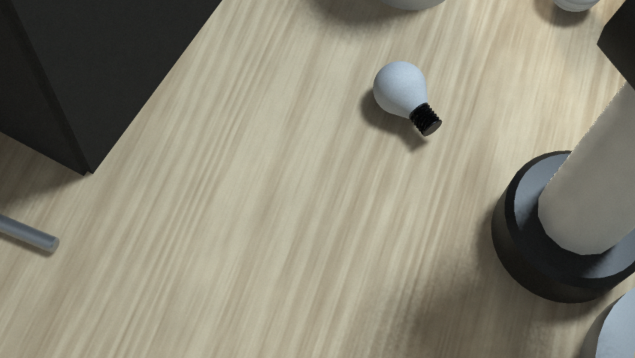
(1) Point (576, 202) vs the bulb at pixel (405, 95), which is nearer the lens?
Solution: In the depth comparison of point (576, 202) and the bulb at pixel (405, 95), the closer one is point (576, 202).
(2) Range to point (556, 153)?
Solution: Point (556, 153) appears at a camera distance of 0.419 m.
(3) How far is point (548, 280) from me, looking through this camera?
Solution: Point (548, 280) is at a depth of 0.394 m.
(4) depth of point (368, 240)
Solution: The range from the camera to point (368, 240) is 0.427 m.
(5) From where this photo was taken, how far away is point (548, 256)?
Solution: The camera sees point (548, 256) at a depth of 0.392 m.
(6) How far back from the lens is point (617, 172)?
Solution: The camera sees point (617, 172) at a depth of 0.324 m.
(7) is the camera less than 0.98 m away from point (399, 62)
Write 1 for yes and 0 for no.
Solution: 1
